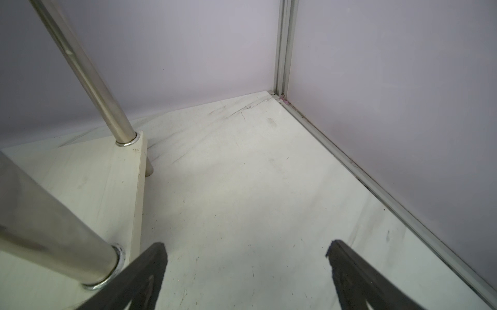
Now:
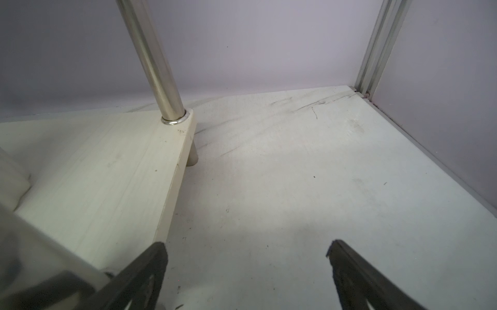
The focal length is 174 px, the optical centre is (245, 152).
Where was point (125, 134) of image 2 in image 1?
[86, 161]
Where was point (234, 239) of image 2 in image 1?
[191, 218]
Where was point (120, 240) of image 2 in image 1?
[109, 228]
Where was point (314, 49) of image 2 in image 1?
[236, 66]
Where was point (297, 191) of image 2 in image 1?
[233, 176]
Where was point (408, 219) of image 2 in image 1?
[299, 177]
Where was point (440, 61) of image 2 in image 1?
[314, 72]
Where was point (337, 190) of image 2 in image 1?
[258, 169]
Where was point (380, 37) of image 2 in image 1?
[281, 53]
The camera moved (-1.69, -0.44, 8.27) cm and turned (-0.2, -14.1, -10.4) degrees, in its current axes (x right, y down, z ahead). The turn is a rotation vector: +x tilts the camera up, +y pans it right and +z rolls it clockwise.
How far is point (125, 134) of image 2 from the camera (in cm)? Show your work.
Match in image 1: (86, 161)
Lens distortion: small
With the camera's turn undone = (86, 161) rotated by (0.2, 14.1, 10.4) degrees = (152, 138)
Shift in x = 152 − 125 = 27 px
Pixels from centre = 152 − 245 = -93 px
Depth = (focal length × move right − pixels from centre × move ahead) ÷ shift = (174 × (-1.69) − (-93) × 8.27) ÷ 27 = (-294.06 − (-769.11)) ÷ 27 = 475.05 ÷ 27 = 17.6 cm
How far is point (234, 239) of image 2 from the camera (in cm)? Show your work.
Match in image 1: (191, 218)
Lens distortion: small, but non-square pixels can throw off triangulation
Depth ≈ 16.7 cm
